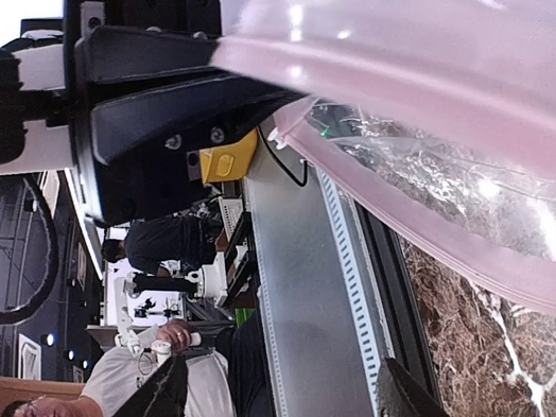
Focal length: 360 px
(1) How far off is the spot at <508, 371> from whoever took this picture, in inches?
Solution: 9.1 in
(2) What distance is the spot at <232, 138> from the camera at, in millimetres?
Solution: 143 mm
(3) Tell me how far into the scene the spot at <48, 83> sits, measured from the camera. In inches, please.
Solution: 4.6 in
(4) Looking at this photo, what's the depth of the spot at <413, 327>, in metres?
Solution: 0.349 m
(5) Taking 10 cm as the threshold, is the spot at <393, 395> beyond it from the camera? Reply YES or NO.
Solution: NO
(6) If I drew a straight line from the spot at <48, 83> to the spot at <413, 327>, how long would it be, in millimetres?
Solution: 370 mm
